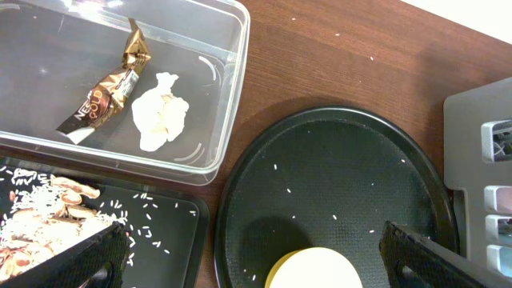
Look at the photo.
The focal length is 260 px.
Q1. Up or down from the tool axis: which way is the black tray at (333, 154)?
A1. down

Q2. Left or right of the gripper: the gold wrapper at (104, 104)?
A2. left

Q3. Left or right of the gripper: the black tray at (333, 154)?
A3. right

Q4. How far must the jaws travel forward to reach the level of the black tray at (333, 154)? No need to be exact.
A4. 267 mm

